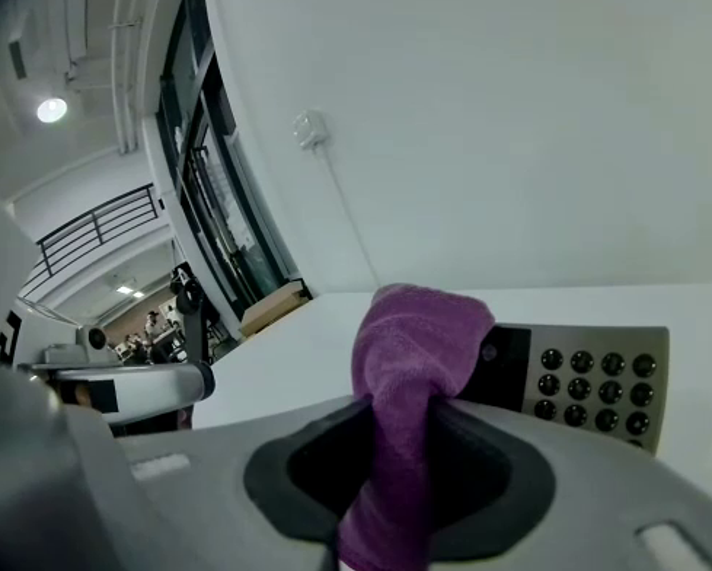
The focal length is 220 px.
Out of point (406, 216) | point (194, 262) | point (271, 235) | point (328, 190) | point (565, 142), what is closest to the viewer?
point (565, 142)

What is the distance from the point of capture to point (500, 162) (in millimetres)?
301

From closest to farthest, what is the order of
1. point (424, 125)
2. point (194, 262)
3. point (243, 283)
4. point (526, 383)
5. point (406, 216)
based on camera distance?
1. point (526, 383)
2. point (424, 125)
3. point (406, 216)
4. point (243, 283)
5. point (194, 262)

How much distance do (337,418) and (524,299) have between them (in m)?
0.319

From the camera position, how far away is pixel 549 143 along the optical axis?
0.232 meters

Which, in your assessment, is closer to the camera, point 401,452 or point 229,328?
point 401,452

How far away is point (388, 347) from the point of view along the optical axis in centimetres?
10.3

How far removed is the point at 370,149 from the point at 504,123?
0.286 m

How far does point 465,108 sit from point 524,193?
184 millimetres

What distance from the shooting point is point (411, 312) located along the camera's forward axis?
0.106m

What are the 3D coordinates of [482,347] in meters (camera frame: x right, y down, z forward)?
(0.069, 0.035, 0.106)

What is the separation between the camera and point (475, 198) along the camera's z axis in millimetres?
360

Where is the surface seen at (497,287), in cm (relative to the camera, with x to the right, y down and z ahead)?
(29.3, 0.4, 40.0)

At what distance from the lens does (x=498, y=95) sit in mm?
248

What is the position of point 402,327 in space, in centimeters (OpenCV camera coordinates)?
(2.2, 2.0, 10.3)

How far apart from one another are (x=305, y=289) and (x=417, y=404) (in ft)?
2.697

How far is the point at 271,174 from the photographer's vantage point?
0.722 meters

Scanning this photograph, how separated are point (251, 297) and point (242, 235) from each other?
0.716 metres

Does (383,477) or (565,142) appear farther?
(565,142)

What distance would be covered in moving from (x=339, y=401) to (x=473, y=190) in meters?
0.414

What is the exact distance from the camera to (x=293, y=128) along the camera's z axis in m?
0.573

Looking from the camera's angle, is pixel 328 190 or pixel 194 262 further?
pixel 194 262

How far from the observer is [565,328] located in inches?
2.77
